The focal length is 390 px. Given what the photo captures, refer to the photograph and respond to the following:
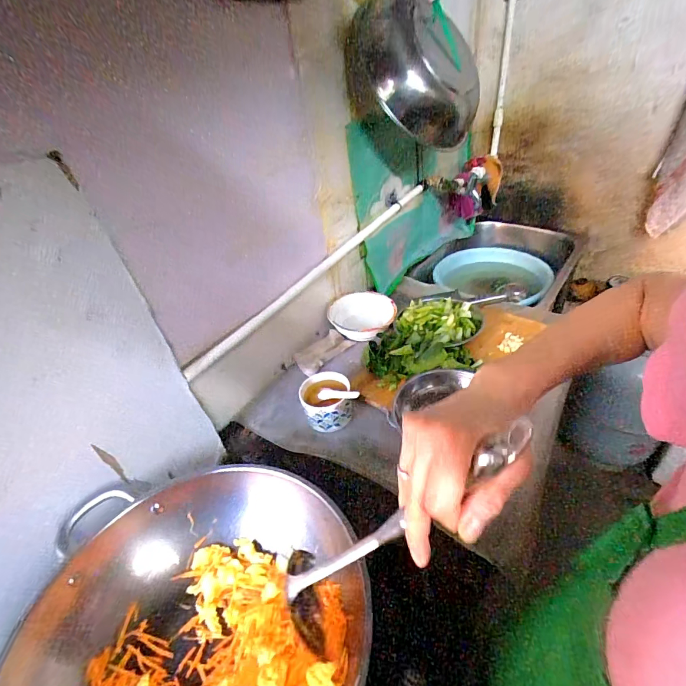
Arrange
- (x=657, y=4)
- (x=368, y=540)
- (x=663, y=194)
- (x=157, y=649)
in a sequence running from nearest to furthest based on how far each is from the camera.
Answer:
(x=368, y=540), (x=157, y=649), (x=657, y=4), (x=663, y=194)

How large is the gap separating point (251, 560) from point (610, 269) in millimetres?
1299

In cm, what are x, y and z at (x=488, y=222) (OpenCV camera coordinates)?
(49.8, -40.8, 130.1)

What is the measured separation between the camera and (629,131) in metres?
1.087

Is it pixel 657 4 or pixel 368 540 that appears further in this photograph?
pixel 657 4

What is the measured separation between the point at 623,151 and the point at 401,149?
73.6 cm

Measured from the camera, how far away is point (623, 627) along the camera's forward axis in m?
0.175

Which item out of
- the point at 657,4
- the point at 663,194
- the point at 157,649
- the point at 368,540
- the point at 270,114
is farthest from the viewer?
the point at 663,194

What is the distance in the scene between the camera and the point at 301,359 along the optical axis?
856 mm

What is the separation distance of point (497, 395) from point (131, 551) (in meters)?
0.490

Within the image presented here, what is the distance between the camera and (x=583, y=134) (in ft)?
3.655

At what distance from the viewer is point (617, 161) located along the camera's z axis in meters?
1.132

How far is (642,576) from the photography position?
0.182 m

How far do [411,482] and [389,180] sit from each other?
36.08 inches

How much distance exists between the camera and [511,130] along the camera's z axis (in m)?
1.181

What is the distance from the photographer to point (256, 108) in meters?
0.644

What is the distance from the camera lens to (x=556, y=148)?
1163 mm

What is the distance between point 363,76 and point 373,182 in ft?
1.111

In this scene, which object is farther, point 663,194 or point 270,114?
point 663,194

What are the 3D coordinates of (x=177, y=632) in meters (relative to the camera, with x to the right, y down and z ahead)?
(-0.195, 0.343, 0.467)

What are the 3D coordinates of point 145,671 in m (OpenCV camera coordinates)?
(-0.216, 0.362, 0.435)

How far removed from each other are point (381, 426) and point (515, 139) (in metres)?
1.025

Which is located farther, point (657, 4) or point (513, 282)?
point (513, 282)
